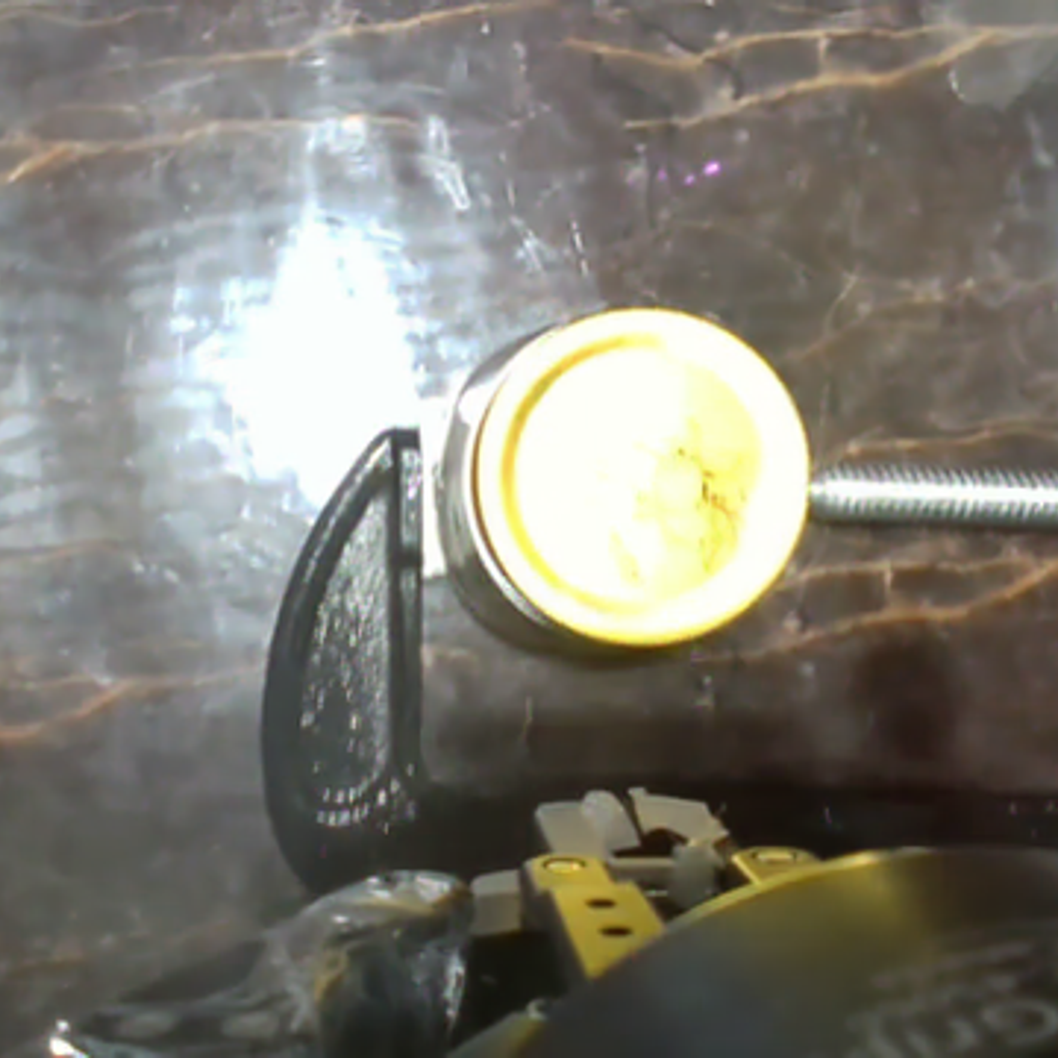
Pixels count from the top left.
[request] Do you know how wide the lid @ (645, 456) is? Use inches. Round it. Say it as you would aloud.
[reply] Three inches
[request] How far off is the lid @ (645, 456) from whoever took this picture? Use inches. Round it. Say it as you would aloud.
[reply] Eleven inches
